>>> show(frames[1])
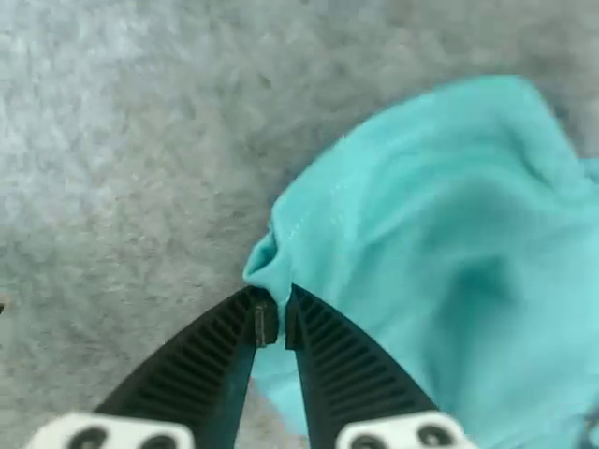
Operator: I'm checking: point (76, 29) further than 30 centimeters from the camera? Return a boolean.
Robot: False
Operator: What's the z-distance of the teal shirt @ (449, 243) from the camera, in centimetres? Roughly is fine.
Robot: Looks like 14 centimeters.
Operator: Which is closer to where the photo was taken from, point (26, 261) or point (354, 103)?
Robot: Looks like point (354, 103).
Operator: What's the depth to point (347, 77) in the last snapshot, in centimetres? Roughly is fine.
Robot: Roughly 12 centimeters from the viewpoint.
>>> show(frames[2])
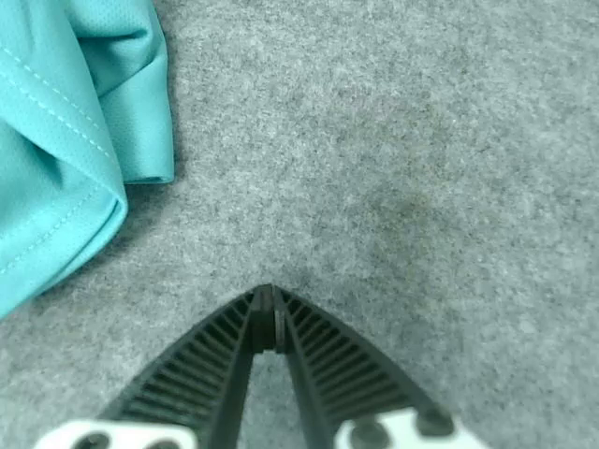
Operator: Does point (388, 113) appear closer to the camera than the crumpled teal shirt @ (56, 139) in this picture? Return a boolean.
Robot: False
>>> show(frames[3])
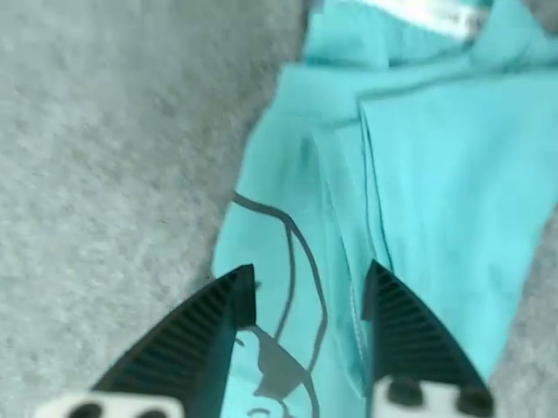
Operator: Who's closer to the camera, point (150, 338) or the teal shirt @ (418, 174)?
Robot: Closer: point (150, 338)
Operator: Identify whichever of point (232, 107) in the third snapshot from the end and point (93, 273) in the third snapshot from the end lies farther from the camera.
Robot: I'd go with point (93, 273) in the third snapshot from the end.
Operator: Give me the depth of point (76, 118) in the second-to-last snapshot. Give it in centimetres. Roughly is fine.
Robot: Its depth is about 13 centimeters.
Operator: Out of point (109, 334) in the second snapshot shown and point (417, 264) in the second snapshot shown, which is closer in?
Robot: I'd say point (109, 334) in the second snapshot shown.
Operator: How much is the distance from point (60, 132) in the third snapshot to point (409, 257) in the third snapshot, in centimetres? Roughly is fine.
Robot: About 17 centimeters, straight-line.
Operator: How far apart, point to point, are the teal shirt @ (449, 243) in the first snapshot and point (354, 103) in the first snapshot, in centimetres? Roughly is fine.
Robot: 6 centimeters
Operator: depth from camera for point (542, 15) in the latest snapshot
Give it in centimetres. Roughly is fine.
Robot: It's about 16 centimeters away.
